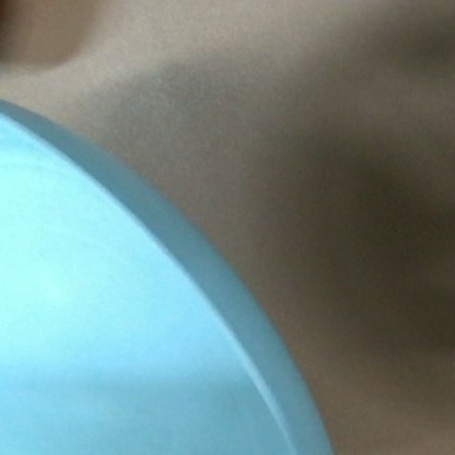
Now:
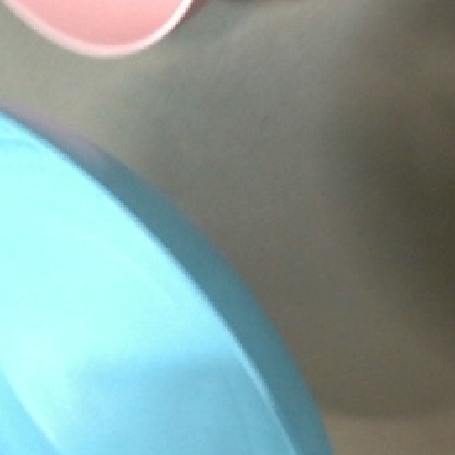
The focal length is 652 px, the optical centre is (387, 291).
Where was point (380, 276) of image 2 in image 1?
hidden
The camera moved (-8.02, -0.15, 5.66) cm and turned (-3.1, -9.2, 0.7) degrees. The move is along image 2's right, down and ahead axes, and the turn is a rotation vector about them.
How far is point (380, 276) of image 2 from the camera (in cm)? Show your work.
Same point in image 1: hidden, so can't triangulate
Depth by eye ≈ 31.2 cm
